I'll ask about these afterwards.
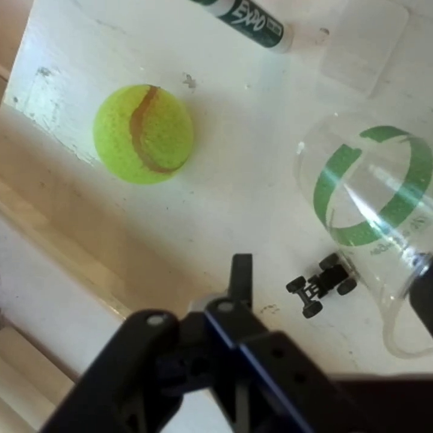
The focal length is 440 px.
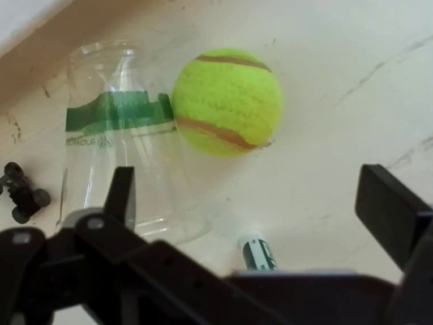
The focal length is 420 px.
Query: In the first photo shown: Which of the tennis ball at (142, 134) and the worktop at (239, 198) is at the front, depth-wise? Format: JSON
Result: {"estimate": "tennis ball"}
